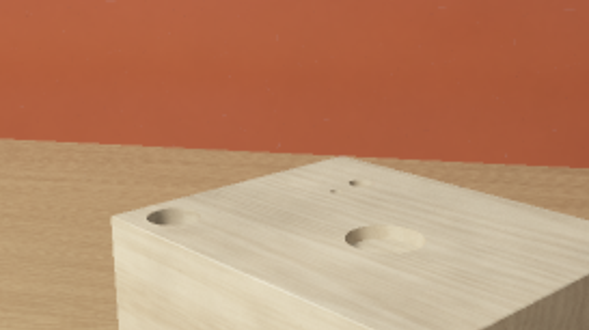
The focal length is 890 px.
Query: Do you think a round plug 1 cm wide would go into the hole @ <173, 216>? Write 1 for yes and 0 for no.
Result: 1
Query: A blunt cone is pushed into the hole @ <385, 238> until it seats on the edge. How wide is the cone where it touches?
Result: Around 3 cm
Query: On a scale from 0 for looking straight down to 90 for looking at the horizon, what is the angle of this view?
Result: Around 74°
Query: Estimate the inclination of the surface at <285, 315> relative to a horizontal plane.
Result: Around 90°
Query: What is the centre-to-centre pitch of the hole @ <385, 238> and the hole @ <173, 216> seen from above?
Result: Around 9 cm
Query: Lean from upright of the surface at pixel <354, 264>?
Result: Around 89°
